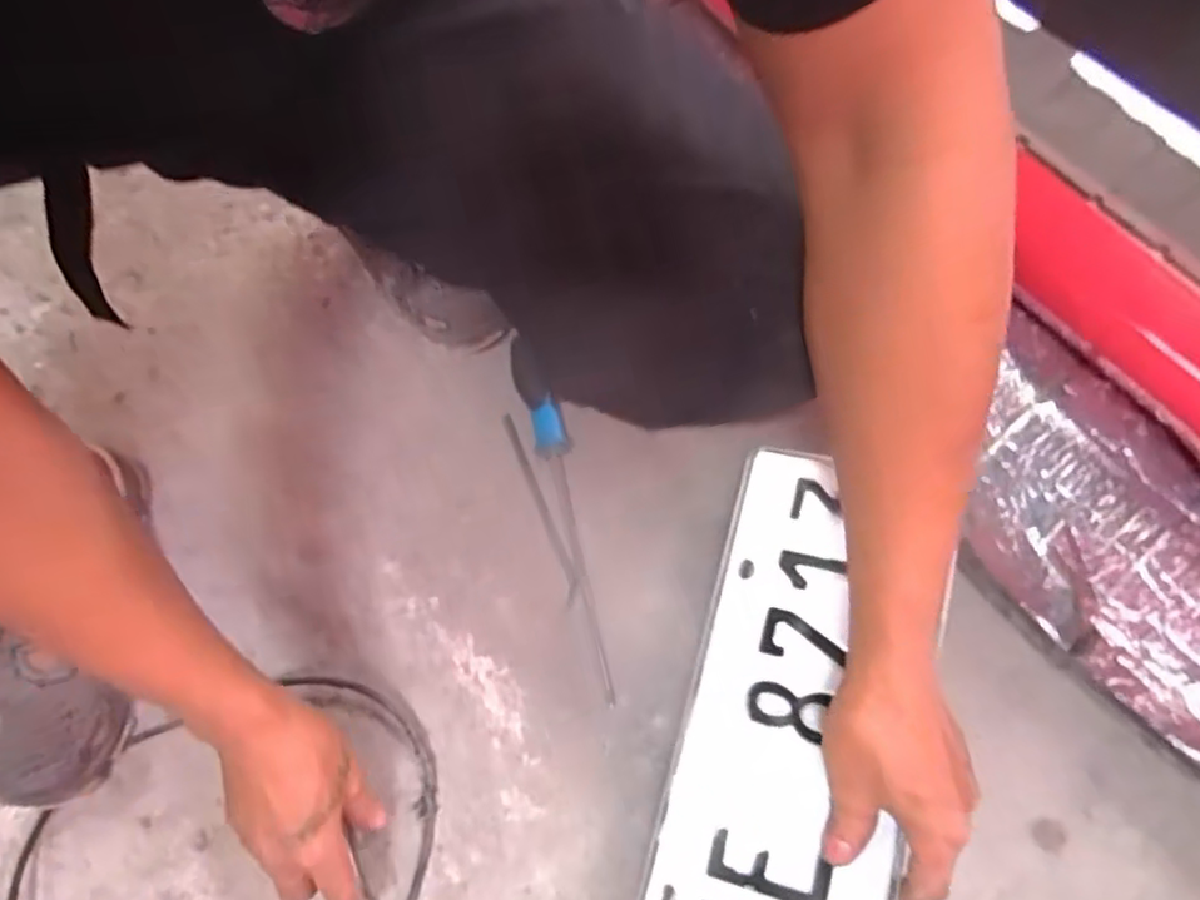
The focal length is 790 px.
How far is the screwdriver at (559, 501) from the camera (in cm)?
61.8
